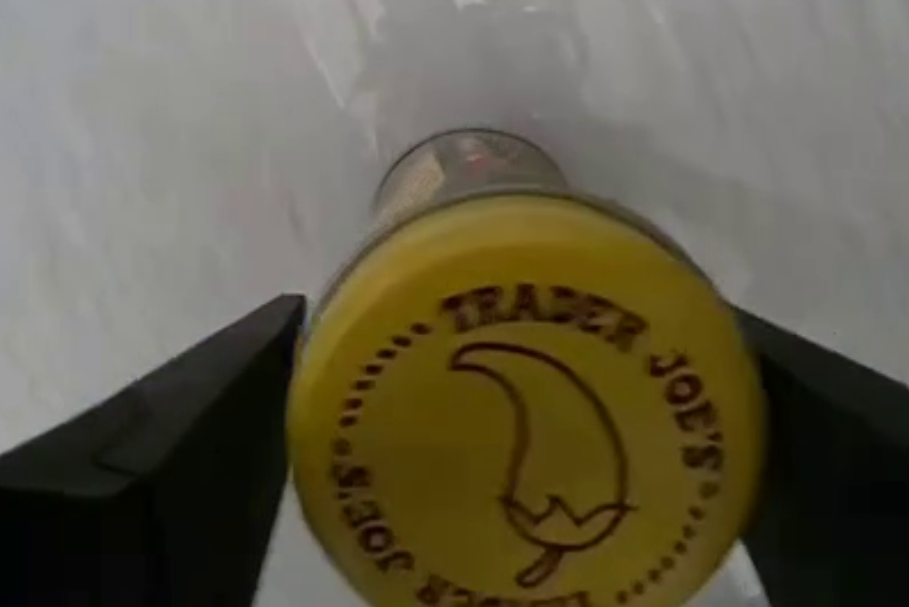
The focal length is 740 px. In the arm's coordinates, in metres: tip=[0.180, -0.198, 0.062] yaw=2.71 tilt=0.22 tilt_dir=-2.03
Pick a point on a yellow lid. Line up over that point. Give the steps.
Yellow lid: pixel (328, 415)
Going straight down, the gripper lands at: (505, 333)
Error right in the picture ≈ -0.021 m
Error up in the picture ≈ 0.005 m, ignoring height (the point only appears below the landing spot because of the viewpoint)
Picture right, in the arm's axes = (cos(yaw), sin(yaw)) = (cos(2.71), sin(2.71)) = (-0.908, 0.418)
Picture up, in the arm's axes = (-sin(yaw), cos(yaw)) = (-0.418, -0.908)
Move = error right × picture right + error up × picture up = -0.021 × (-0.908, 0.418) + 0.005 × (-0.418, -0.908) = (0.017, -0.013) m
Goal = tip + move = (0.180, -0.198) + (0.017, -0.013) = (0.197, -0.211) m
Length of the move = √(0.017² + (-0.013)²) = 0.021 m
Already lined up (within 0.02 m)? 0.021 ≥ 0.02, so no
